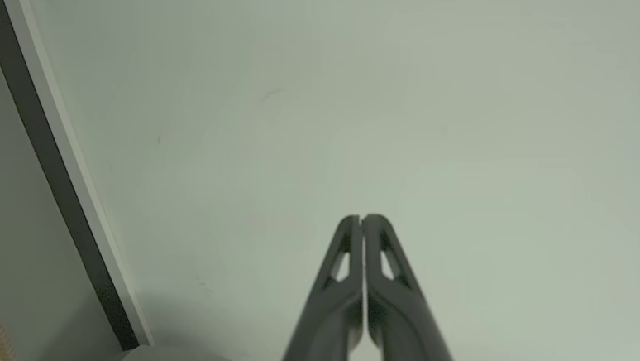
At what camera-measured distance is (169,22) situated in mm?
527

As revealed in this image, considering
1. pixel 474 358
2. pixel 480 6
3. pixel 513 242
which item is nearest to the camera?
pixel 480 6

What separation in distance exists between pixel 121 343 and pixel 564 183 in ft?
2.896

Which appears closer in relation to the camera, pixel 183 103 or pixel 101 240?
pixel 183 103

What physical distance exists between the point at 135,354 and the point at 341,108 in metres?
0.540

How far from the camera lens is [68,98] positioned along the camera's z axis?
1.953 feet

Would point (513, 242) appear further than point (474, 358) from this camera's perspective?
No

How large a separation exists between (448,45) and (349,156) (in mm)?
202

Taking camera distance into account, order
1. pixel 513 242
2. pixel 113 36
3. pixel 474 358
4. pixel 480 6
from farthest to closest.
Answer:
1. pixel 474 358
2. pixel 513 242
3. pixel 113 36
4. pixel 480 6

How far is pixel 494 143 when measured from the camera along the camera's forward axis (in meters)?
0.560

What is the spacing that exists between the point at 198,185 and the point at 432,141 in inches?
14.32

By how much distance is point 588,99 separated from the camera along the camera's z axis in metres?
0.514

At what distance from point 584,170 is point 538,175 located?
2.60 inches

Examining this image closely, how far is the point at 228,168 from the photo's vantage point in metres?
0.623

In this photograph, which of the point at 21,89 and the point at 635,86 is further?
the point at 21,89

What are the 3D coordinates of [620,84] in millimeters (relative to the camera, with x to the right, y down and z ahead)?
(397, -128, 499)

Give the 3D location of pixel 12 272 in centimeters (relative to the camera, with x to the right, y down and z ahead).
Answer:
(-44.3, 13.4, 60.1)

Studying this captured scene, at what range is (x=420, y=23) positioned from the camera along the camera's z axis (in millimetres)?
494

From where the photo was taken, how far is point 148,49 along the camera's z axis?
1.796 ft

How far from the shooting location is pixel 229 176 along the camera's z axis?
63.0cm

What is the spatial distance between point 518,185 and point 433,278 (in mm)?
218

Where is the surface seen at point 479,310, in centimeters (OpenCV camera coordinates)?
(29.5, 24.2, 71.7)

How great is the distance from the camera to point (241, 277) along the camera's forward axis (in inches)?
28.85
